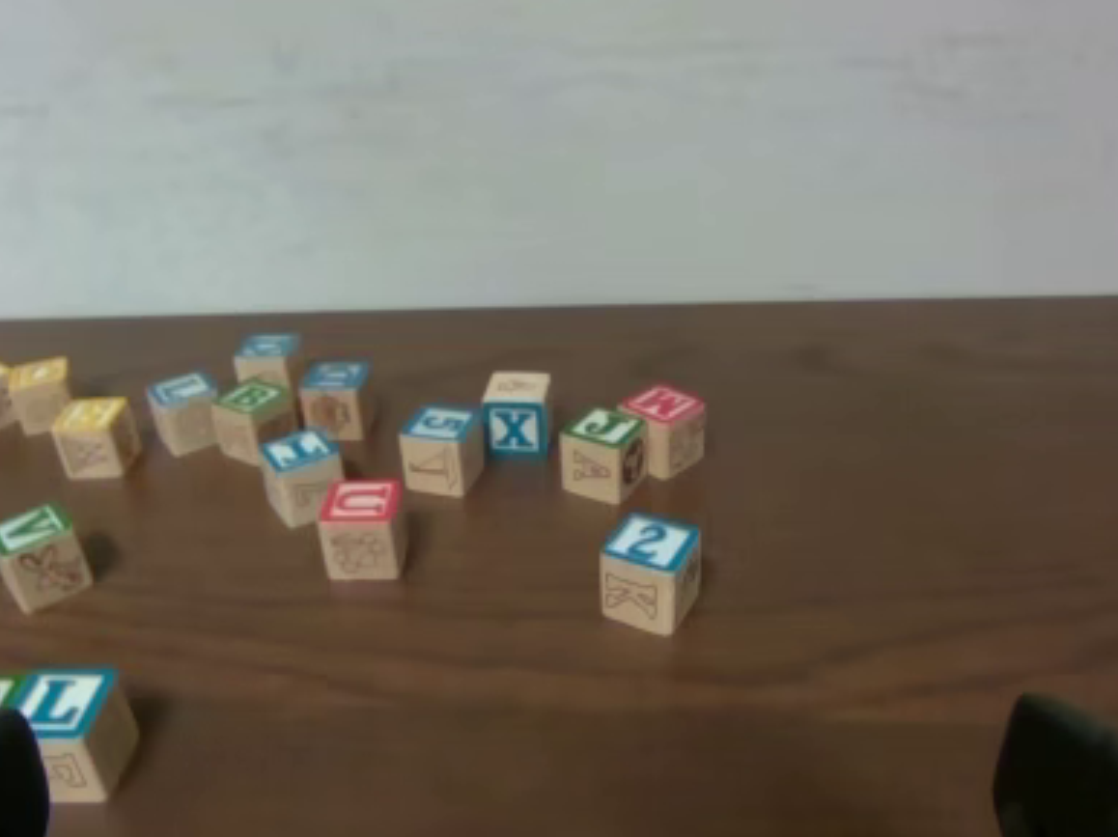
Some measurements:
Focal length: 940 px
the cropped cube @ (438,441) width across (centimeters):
4
